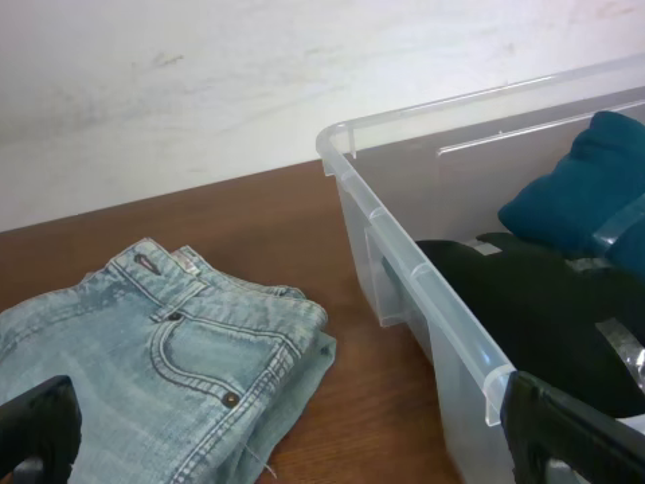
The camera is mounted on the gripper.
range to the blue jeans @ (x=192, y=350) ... 0.300m
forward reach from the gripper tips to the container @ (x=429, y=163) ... 0.281m
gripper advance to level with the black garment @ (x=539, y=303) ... 0.133m
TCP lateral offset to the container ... 0.110m right
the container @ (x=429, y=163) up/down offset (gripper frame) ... 0.027m down
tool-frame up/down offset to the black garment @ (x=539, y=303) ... 0.065m down
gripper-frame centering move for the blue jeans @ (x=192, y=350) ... 0.070m left, then 0.126m down
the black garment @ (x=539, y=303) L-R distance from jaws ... 0.137m right
